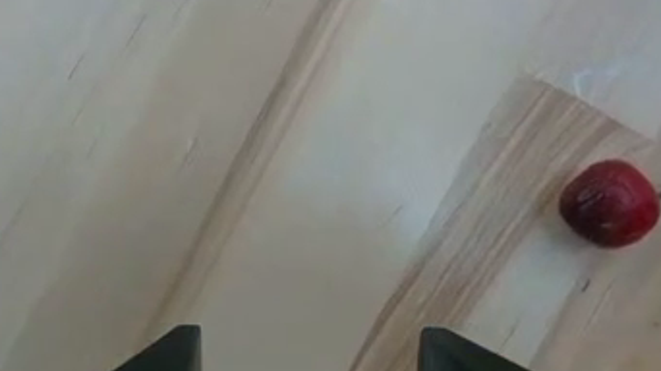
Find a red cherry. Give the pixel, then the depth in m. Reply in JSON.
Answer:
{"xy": [607, 198], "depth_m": 0.169}

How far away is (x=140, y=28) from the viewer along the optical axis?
0.177 m

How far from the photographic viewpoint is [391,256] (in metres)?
0.179

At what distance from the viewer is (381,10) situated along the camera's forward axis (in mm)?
184

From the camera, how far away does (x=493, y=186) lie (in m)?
0.184

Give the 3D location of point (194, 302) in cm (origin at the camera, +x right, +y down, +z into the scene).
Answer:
(-3.9, 3.3, 17.2)

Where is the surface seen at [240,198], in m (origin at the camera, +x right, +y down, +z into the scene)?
(-0.026, 0.004, 0.176)

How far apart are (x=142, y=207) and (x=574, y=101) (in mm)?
126

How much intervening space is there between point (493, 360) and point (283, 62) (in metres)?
0.112

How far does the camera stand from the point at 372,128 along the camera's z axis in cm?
18.1

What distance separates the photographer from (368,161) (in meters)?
0.181

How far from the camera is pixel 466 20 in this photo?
18.7cm

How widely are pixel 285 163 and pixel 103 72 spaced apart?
0.058 meters

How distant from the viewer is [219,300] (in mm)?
173

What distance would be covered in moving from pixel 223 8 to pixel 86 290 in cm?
8.9
